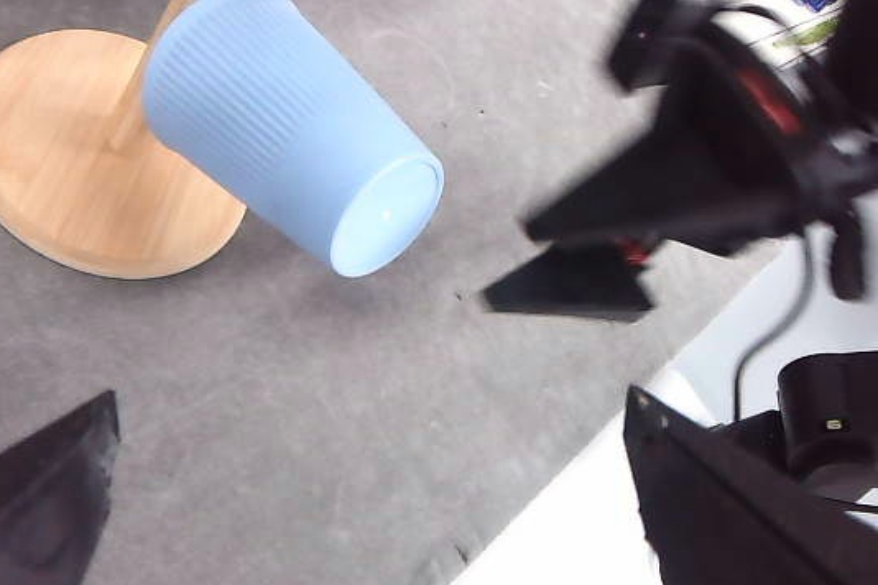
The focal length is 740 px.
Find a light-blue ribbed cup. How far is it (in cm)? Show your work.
Pixel: (250, 94)
Endpoints: (176, 20), (404, 248)
Span in the image = sqrt((404 - 176)^2 + (248 - 20)^2) = 322 px
True span ≈ 12.8 cm
Distance from the camera = focal length * true span / span in the image = 740 * 12.8 / 322 = 29.4 cm
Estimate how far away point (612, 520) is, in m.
0.481
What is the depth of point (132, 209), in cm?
38.5
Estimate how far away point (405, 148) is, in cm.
27.9
